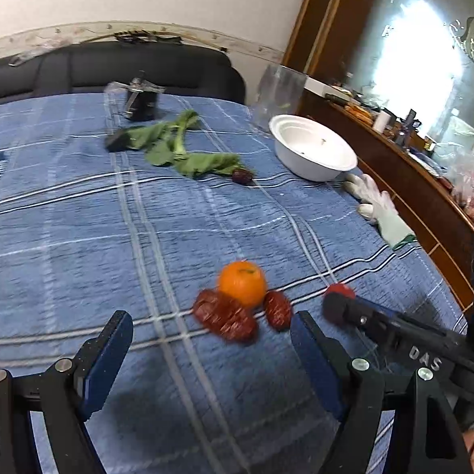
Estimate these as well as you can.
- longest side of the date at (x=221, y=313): 1.7 in.
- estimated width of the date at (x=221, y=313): 1.0 in.
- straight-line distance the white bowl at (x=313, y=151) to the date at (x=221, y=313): 14.1 in.
